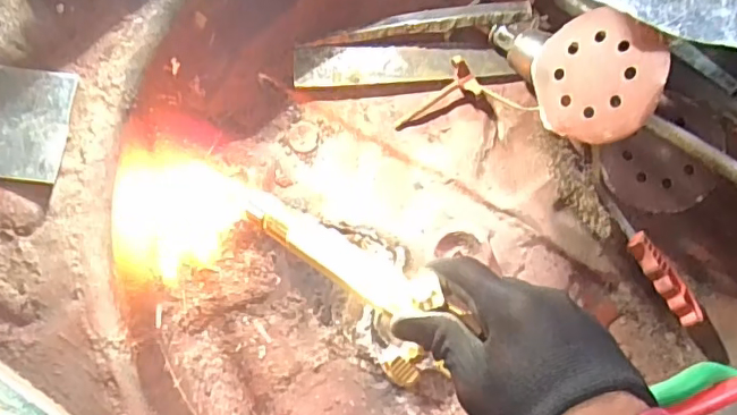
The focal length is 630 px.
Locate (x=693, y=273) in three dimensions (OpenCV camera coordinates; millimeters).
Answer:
(316, 64, 614)

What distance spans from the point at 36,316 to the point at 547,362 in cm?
38.3

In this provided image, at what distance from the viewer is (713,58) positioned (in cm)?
60.6

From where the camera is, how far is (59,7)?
504 mm

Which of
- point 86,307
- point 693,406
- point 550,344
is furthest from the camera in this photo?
point 86,307

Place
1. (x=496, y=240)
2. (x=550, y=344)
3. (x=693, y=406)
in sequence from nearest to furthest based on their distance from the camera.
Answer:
(x=550, y=344)
(x=693, y=406)
(x=496, y=240)

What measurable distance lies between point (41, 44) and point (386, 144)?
0.31 m

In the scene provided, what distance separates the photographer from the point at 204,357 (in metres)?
0.60

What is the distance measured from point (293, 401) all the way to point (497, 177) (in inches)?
11.45

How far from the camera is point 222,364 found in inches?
23.74

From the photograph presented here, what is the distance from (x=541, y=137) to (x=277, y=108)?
0.27 m

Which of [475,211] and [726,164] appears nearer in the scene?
[726,164]

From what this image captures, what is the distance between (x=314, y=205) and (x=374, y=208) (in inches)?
2.37

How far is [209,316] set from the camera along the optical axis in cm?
61.0

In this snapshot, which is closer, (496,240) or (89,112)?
(89,112)

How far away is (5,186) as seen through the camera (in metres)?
0.49

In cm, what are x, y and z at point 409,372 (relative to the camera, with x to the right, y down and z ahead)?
(2.6, 10.2, 39.1)

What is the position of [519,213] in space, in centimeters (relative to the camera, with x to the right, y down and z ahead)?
(14.2, 0.6, 59.3)

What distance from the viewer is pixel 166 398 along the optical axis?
1.719ft

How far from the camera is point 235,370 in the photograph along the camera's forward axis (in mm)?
606

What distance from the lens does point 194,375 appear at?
58.3 cm

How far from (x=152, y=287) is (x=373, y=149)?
0.25 m

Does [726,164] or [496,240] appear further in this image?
[496,240]
